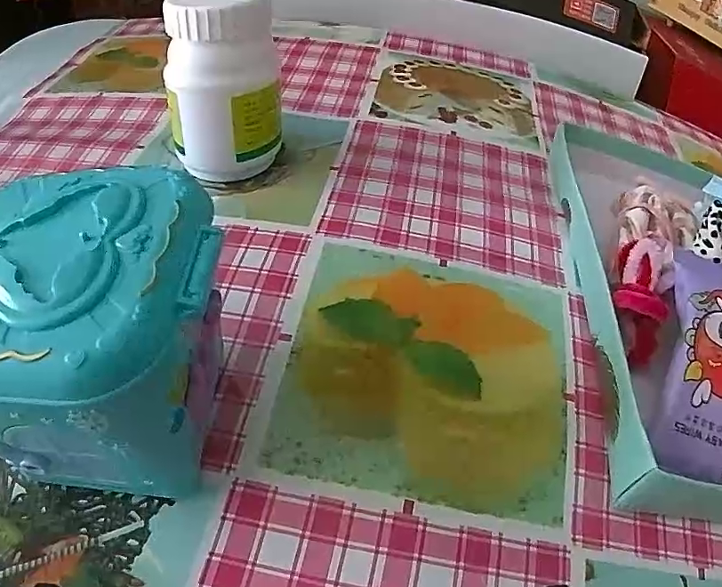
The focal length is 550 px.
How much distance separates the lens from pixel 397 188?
294 mm

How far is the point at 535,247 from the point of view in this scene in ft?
0.894

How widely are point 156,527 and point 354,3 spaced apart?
0.507 m

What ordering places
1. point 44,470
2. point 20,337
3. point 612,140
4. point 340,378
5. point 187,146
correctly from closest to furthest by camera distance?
point 20,337 < point 44,470 < point 340,378 < point 187,146 < point 612,140

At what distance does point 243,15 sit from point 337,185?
105 millimetres

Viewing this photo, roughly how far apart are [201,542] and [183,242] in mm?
97

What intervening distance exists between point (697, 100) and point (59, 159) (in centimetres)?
60.8

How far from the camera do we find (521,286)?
0.250 metres

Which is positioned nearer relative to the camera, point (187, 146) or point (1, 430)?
point (1, 430)

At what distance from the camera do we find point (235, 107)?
254mm

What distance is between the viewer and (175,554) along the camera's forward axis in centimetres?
15.3

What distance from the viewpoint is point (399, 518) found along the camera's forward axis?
171 mm

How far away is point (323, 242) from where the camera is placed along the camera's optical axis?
257mm

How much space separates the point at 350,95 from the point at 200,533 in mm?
305

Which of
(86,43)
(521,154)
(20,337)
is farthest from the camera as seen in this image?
(86,43)

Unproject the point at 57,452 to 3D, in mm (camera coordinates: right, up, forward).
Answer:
(-86, -42, 133)

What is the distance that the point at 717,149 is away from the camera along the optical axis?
0.414 m

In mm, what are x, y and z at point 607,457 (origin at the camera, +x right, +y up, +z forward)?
(99, -59, 193)

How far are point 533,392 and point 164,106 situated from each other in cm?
29.4

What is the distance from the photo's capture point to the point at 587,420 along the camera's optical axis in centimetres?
20.4

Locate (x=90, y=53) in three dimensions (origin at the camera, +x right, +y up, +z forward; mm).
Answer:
(-224, 228, 411)

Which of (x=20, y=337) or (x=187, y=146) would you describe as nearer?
(x=20, y=337)

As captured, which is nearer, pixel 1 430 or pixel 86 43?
pixel 1 430
